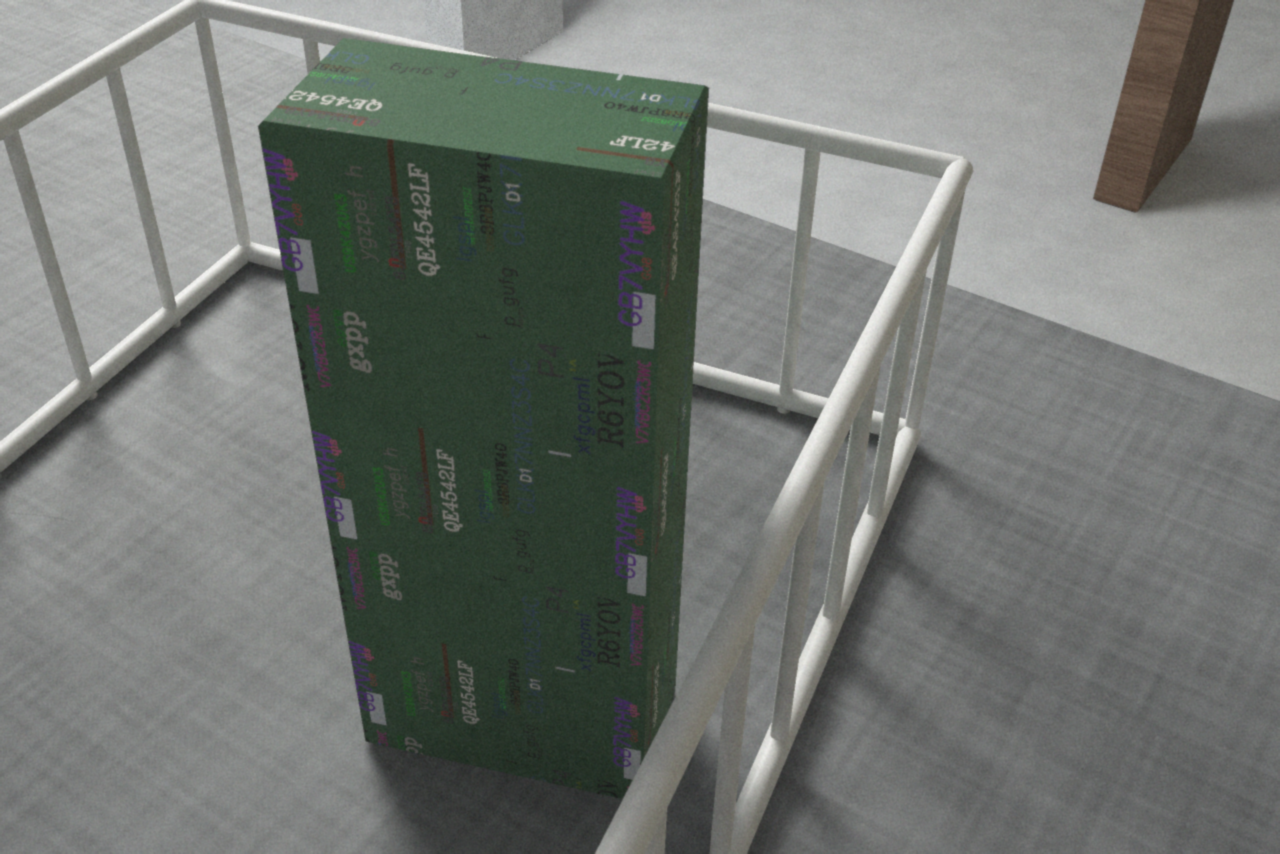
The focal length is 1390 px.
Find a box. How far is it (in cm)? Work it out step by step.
Pixel: (498, 392)
Edge pixels: (307, 408), (689, 430)
Size in pixels = sqrt((689 - 307)^2 + (430 - 408)^2) = 383 px
Real size: about 8.6 cm
Distance from the camera = focal length * real size / size in pixels = 1390 * 8.6 / 383 = 31.2 cm
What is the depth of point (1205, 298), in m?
1.736
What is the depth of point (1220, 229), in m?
1.862
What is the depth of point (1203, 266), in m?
1.792
